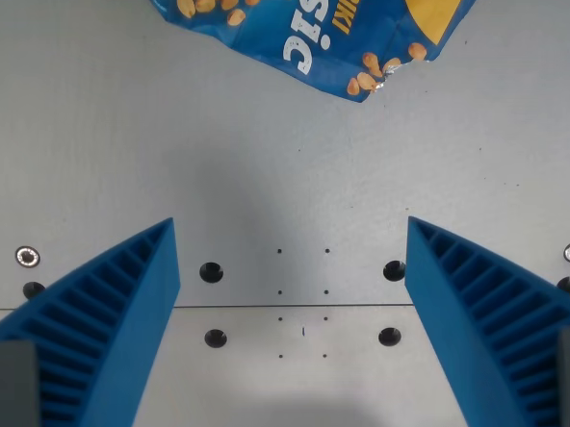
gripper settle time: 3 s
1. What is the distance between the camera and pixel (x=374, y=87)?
359 mm
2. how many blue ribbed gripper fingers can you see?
Two fingers
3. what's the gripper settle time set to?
The gripper settle time is set to 3 s.
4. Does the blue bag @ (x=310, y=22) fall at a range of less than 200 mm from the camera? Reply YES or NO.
NO
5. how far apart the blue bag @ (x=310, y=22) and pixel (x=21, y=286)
290 mm
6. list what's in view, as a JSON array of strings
["blue snack bag", "grey metal table surface", "gripper fingers", "holes in the table"]
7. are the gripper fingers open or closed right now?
The gripper fingers are open, with a wide gap between them.
